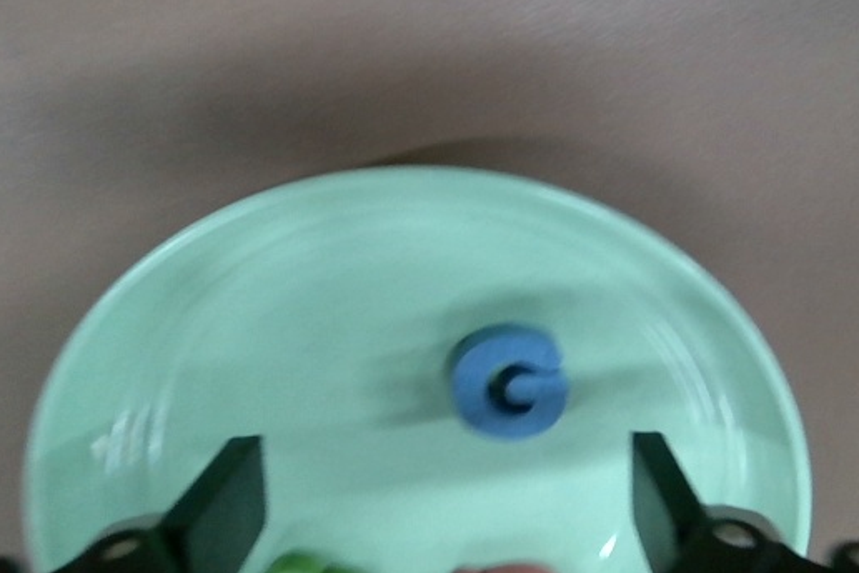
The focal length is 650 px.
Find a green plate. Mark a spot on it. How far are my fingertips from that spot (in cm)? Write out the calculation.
Where the fingertips would meet: at (447, 447), depth: about 16.4 cm
Green plate: at (298, 318), depth: about 17.1 cm
Forward = object depth - fingertip depth = 17.1 - 16.4 = 0.7 cm
Right of the fingertips: about -4.0 cm
Down from the fingertips: about -3.1 cm
Straight-line distance = sqrt(forward^2 + right^2 + down^2) = sqrt(0.7^2 + (-4.0)^2 + (-3.1)^2) = 5.1 cm
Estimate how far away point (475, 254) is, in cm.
16.6
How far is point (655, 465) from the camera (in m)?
0.131
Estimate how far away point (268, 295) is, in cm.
16.8
